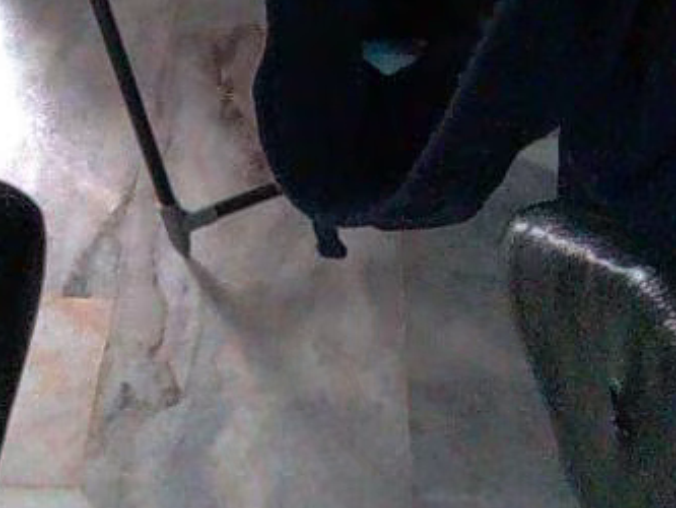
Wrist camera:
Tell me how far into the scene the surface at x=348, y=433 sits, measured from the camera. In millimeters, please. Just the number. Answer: 784
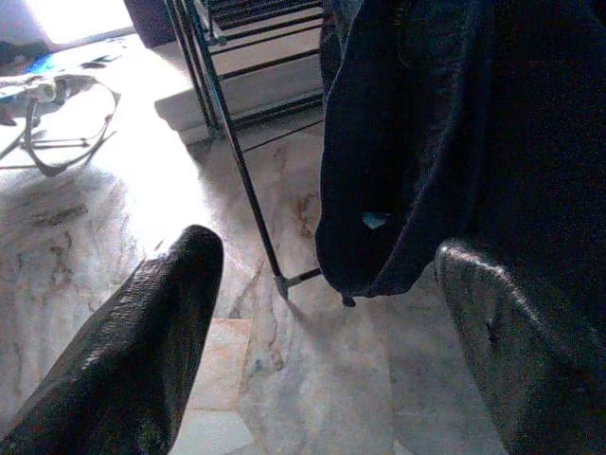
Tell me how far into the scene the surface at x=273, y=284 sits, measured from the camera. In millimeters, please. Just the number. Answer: 947
